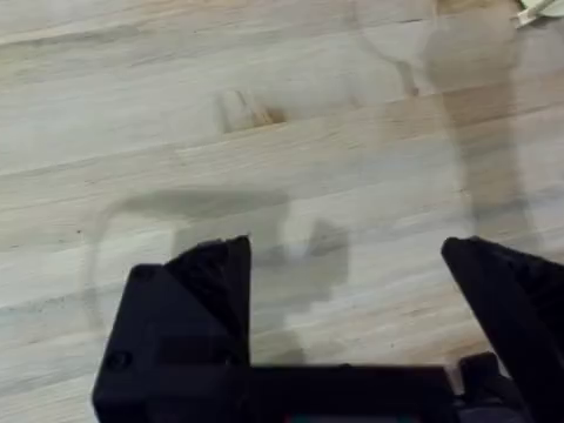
<question>Has point (378, 357) got more than 30 cm of space between it and the camera? (yes/no)</question>
<answer>Yes.</answer>
<question>Has point (92, 115) got more than 70 cm of space between it and the camera? (yes/no)</question>
<answer>No.</answer>
<question>Has point (259, 72) got more than 24 cm of space between it and the camera? (yes/no)</question>
<answer>Yes.</answer>
<question>Has point (38, 159) got more than 30 cm of space between it and the camera? (yes/no)</question>
<answer>Yes.</answer>
